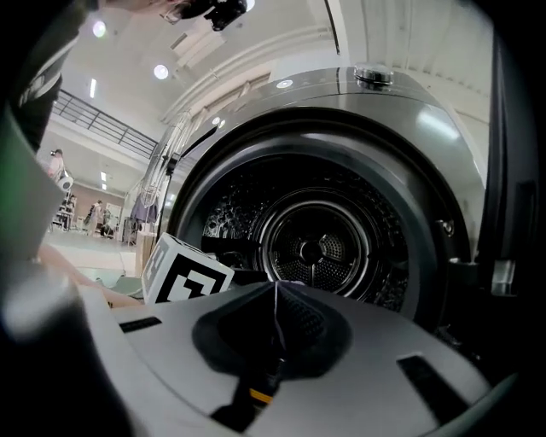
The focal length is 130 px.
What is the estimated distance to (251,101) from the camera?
0.182 metres

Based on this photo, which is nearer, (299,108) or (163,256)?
(163,256)

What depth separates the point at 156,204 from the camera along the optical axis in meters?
2.491

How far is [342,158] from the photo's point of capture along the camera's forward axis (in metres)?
0.120

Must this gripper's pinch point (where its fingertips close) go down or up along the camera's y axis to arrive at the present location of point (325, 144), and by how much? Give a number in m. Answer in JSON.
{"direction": "up", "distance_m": 0.135}

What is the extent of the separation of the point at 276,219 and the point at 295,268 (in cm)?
25.5

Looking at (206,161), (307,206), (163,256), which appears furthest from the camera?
(307,206)

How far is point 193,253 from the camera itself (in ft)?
0.331

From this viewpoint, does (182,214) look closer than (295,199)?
Yes

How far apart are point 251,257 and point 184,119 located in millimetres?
5604

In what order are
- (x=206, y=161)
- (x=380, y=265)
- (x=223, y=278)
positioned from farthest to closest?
(x=380, y=265) > (x=206, y=161) > (x=223, y=278)

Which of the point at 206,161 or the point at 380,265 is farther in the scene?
the point at 380,265

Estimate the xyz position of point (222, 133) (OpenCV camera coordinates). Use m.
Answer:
(-0.092, -0.146, 0.190)

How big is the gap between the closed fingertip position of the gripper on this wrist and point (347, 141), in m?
0.161

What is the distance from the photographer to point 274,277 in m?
0.611

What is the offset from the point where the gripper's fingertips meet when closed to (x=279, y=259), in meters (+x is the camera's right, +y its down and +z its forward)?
(0.027, 0.160, 0.524)

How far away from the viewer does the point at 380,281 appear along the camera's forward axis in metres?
0.378

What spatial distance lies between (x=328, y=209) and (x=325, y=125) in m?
0.472

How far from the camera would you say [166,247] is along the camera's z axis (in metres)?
0.094

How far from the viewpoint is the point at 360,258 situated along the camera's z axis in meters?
0.467

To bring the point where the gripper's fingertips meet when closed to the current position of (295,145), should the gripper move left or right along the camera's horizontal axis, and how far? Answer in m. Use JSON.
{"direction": "right", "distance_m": 0.032}

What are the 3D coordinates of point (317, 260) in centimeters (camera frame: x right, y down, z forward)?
(19.1, 19.4, 54.7)

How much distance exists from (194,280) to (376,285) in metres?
0.580

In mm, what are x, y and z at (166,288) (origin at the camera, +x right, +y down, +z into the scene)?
(-92, 59, 81)

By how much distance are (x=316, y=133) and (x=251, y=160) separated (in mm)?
96

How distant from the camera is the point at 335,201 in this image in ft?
1.763

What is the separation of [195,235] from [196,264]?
0.617 ft
